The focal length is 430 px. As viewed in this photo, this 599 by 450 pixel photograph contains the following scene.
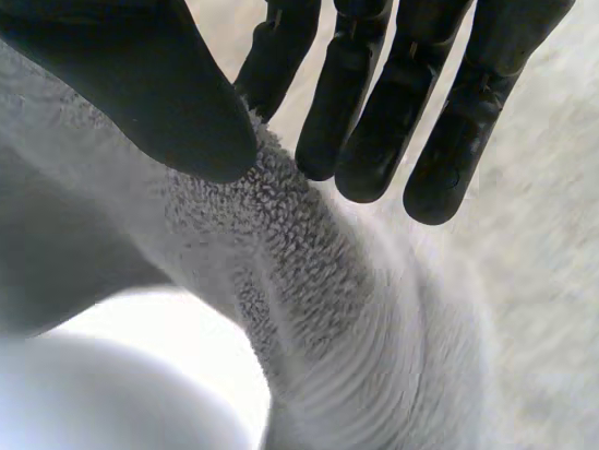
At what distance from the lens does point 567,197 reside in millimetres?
553

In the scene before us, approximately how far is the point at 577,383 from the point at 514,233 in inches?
7.81

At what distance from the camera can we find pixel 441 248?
60.3 cm

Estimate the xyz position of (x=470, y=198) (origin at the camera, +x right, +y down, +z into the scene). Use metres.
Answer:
(0.238, -0.037, 0.596)

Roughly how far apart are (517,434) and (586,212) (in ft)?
0.972

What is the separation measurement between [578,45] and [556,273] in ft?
1.005

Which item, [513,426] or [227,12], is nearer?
[513,426]

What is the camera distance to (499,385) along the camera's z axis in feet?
1.843

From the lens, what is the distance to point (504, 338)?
1.854ft

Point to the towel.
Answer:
(315, 282)

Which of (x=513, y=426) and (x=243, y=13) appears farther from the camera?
(x=243, y=13)

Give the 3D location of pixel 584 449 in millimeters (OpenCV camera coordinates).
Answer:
(346, 272, 524)

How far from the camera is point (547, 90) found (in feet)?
1.879

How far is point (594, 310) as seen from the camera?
20.95 inches

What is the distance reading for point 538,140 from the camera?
22.49 inches

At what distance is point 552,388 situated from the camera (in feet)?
1.775

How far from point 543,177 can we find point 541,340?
8.33 inches
